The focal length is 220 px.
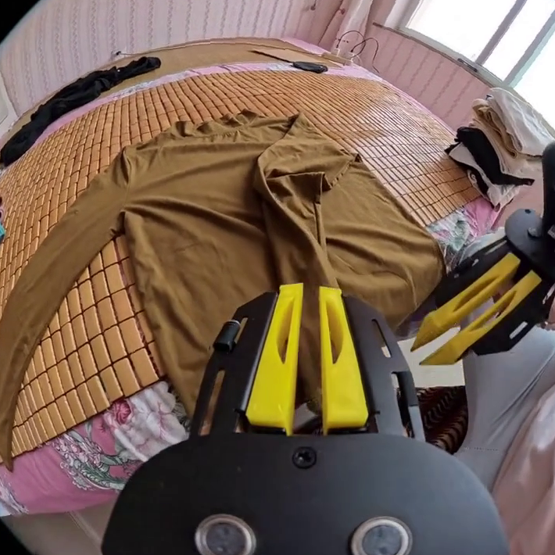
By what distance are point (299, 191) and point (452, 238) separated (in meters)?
0.363

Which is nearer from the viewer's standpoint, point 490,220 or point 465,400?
point 465,400

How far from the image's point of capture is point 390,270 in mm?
314

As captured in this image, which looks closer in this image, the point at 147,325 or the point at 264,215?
the point at 147,325

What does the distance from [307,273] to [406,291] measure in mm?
171

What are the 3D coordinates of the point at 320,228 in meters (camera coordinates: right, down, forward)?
(0.064, -0.074, 0.322)

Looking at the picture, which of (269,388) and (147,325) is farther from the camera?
(147,325)

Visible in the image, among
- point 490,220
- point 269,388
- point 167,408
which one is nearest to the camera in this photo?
point 269,388

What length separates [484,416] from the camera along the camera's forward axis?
16.9 cm

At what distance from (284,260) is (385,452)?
26.1 centimetres

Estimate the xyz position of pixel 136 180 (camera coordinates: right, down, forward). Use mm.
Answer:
(-259, -171, 337)

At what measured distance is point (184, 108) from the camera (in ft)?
1.546

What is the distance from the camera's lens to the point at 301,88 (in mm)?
607

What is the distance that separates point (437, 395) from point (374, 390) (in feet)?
1.540

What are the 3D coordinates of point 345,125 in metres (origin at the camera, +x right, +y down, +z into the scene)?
(0.175, -0.434, 0.519)

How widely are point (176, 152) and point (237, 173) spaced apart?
146 mm

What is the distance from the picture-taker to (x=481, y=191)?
0.498 meters

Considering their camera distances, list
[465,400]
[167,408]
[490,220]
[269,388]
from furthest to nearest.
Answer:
1. [490,220]
2. [465,400]
3. [167,408]
4. [269,388]

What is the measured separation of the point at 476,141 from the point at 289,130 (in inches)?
25.17

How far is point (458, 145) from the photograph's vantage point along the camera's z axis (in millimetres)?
533

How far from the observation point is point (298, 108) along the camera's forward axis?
1.719ft

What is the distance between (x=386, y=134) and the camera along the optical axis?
533 mm

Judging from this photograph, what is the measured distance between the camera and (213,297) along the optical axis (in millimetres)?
268
